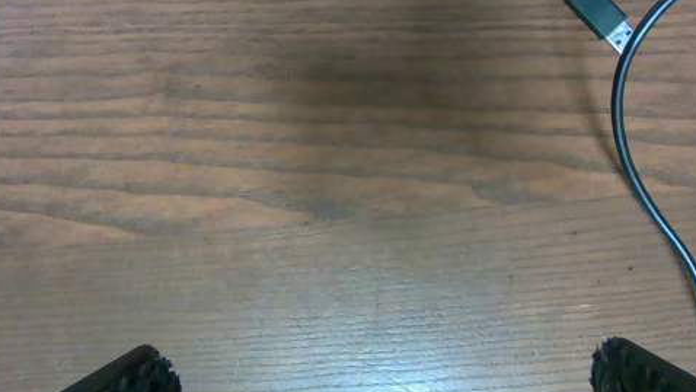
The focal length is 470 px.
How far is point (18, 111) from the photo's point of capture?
24.6cm

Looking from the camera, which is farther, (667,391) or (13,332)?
(13,332)

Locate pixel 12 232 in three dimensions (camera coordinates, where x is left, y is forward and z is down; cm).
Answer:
(16.3, 24.0, 1.8)

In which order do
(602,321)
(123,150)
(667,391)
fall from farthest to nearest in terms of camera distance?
1. (123,150)
2. (602,321)
3. (667,391)

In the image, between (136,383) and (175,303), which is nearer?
(136,383)

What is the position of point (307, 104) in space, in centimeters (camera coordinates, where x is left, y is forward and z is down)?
(1.9, 23.8, -4.5)

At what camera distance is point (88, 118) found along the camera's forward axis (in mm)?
244

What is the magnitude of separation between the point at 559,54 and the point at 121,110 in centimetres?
22.1

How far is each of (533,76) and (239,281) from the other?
0.177 metres

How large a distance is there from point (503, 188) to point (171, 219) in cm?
16.3

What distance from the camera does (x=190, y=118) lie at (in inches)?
9.47

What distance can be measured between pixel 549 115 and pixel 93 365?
253 millimetres

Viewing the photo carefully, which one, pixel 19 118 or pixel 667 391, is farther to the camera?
pixel 19 118

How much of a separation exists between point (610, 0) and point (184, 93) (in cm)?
22.0

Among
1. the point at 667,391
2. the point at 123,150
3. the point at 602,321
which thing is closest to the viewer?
the point at 667,391

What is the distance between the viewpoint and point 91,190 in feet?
0.788

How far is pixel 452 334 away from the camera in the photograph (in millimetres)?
223

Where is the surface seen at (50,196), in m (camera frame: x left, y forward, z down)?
(0.145, 0.241, 0.000)

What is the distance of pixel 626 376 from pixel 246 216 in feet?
0.605

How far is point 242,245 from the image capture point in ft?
0.765

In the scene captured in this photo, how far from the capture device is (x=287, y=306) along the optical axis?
22.9 cm

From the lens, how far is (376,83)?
0.237 m

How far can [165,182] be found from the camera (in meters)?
0.238
